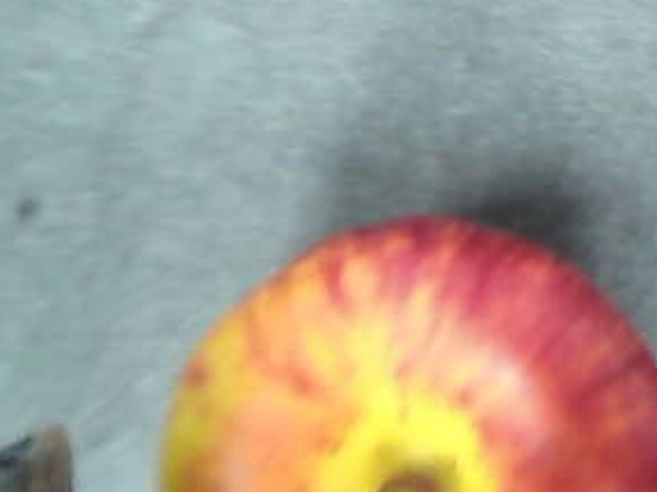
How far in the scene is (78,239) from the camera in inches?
8.01

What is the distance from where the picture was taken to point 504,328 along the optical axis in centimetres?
12.2

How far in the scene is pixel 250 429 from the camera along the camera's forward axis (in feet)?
0.41

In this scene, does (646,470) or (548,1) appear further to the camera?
(548,1)

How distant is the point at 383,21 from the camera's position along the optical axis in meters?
0.20

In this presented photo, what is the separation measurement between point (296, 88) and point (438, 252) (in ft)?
0.28

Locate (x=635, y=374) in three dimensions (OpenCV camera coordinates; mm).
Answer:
(37, 16, 122)

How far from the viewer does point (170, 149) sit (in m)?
0.20

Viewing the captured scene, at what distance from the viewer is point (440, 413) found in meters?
0.12

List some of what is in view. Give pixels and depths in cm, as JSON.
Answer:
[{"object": "apple", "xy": [426, 479], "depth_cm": 12.5}]

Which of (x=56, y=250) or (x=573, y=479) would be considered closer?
(x=573, y=479)

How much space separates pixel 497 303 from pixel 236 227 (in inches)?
3.35

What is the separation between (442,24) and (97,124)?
0.07 m

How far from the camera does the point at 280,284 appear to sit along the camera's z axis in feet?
0.43

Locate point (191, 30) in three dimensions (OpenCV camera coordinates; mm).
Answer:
(-27, -43, 209)

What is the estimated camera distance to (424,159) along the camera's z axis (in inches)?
7.72

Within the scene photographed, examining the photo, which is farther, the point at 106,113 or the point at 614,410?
the point at 106,113
